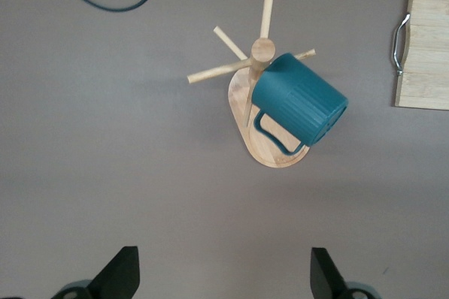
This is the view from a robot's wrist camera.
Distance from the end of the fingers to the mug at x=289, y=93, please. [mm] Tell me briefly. About 220 millimeters from the mug at x=289, y=93.
